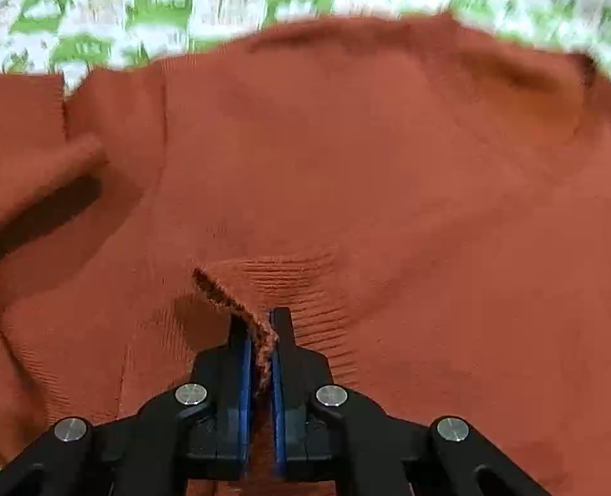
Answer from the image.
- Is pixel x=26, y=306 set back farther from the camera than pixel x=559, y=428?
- no
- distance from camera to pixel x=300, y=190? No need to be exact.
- about 157 millimeters
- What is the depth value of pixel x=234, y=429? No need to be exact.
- about 72 millimeters
